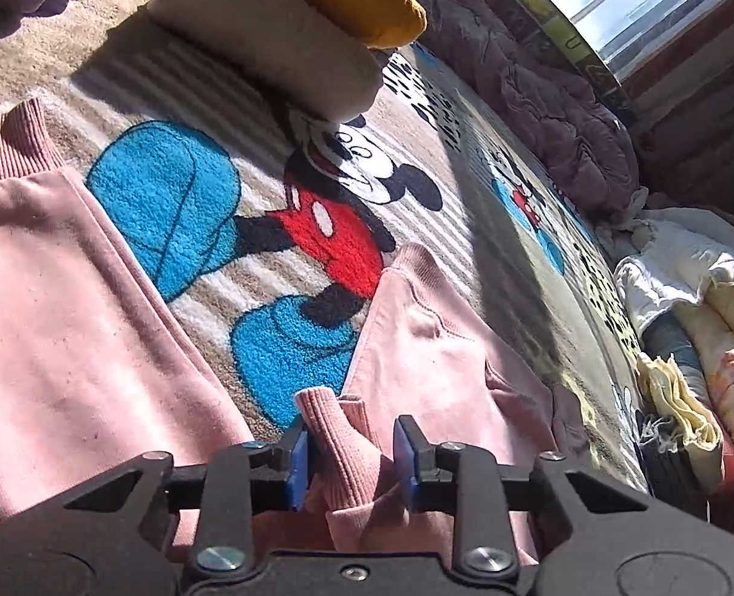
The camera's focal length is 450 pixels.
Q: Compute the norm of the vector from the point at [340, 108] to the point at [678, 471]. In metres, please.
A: 0.626 metres
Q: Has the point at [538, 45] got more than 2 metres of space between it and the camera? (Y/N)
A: N
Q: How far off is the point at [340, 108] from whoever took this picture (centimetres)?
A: 34.8 centimetres
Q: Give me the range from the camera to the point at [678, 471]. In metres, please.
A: 0.495 metres
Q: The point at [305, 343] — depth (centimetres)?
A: 20.6 centimetres
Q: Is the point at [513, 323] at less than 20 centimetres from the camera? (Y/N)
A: N
